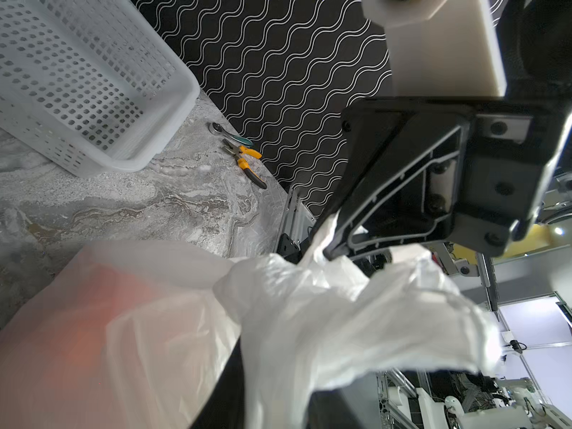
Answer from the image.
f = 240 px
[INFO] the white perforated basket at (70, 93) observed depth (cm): 32.9
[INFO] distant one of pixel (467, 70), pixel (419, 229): pixel (419, 229)
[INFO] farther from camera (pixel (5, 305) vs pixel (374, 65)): pixel (374, 65)
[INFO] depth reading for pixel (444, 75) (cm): 12.3
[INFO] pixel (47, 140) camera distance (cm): 24.7
